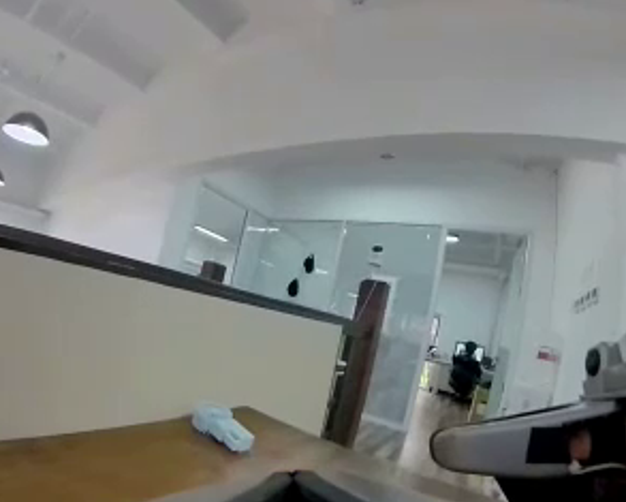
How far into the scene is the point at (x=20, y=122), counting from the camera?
2426 millimetres
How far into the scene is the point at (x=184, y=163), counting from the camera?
2941 millimetres
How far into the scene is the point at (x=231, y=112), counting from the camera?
2826 millimetres
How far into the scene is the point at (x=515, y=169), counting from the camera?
3338 millimetres
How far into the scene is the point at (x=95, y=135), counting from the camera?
4279 millimetres
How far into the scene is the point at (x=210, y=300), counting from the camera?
620 millimetres
